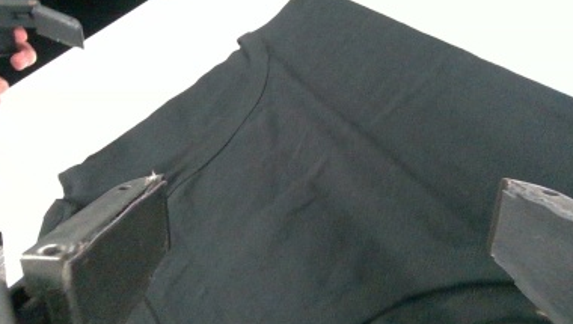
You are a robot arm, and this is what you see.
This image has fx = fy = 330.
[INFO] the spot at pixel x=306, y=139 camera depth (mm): 244
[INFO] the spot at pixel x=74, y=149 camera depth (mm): 325
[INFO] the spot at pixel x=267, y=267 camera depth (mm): 197
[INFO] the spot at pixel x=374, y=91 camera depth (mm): 249
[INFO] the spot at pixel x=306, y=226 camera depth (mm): 204
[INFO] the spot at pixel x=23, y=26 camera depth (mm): 284
